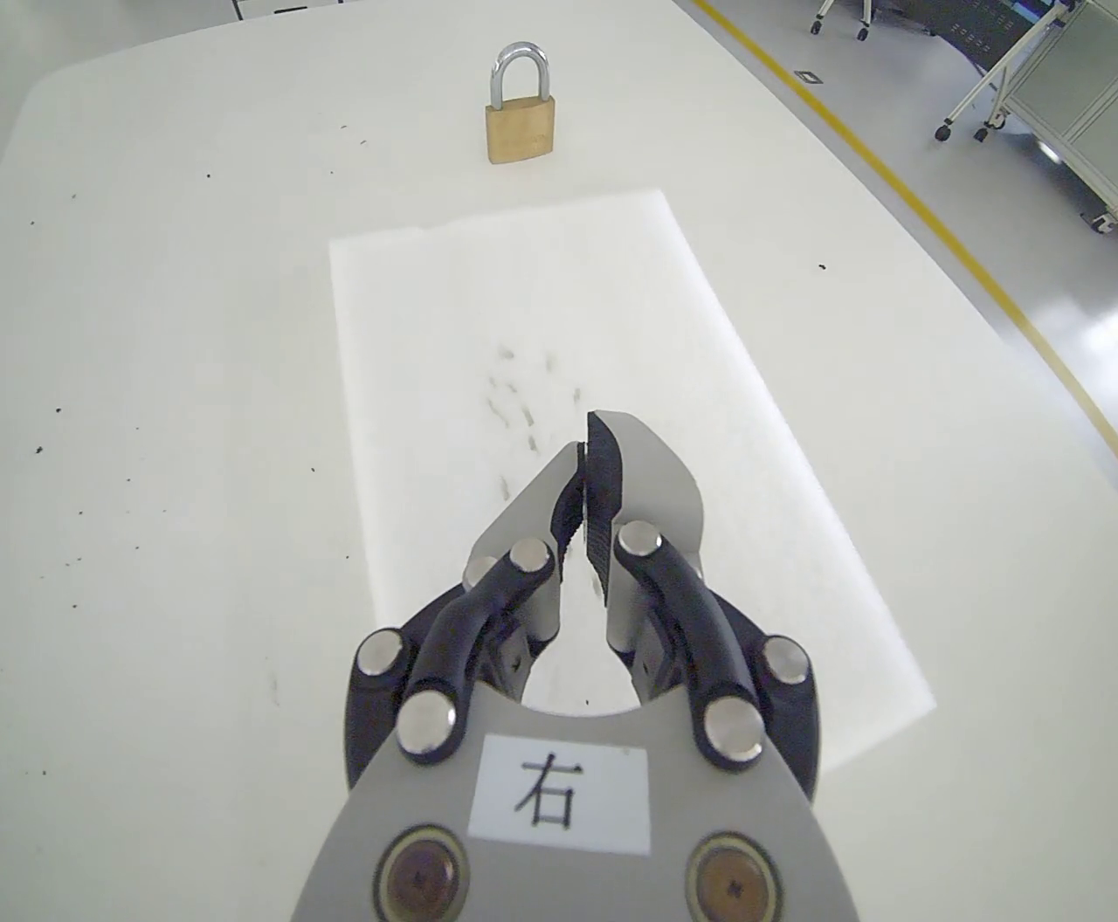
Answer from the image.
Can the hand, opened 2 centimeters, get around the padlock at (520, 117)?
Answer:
No.
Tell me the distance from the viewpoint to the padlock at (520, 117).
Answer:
About 25.6 centimeters.
